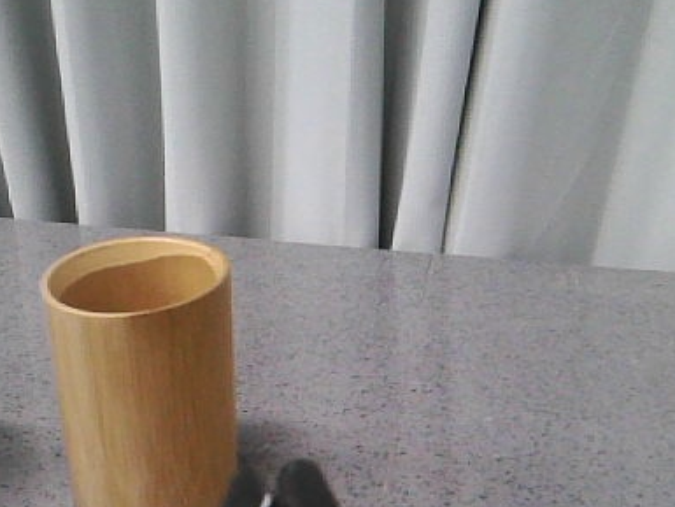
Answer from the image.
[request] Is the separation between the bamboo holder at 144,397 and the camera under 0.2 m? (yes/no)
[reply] No
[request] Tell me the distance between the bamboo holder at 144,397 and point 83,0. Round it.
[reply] About 0.46 m
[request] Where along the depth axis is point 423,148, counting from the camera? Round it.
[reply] About 0.68 m
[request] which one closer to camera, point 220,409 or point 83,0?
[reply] Point 220,409
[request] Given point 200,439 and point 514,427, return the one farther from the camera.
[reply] Point 514,427
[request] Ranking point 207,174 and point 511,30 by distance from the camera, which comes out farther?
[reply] Point 207,174
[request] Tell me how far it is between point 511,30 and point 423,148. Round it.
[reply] About 0.10 m
